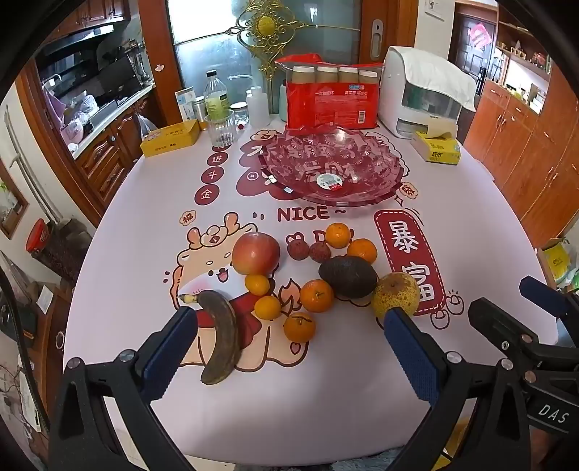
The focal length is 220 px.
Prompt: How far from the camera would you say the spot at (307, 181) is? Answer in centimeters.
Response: ~44.6 centimeters

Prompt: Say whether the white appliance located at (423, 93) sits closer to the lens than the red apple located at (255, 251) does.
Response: no

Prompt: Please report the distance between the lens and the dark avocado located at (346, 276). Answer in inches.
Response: ~11.0 inches

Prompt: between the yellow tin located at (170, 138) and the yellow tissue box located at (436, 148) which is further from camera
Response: the yellow tin

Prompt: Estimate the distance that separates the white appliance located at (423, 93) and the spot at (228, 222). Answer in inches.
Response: ~24.8 inches

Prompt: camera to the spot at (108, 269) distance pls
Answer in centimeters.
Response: ~34.1 centimeters

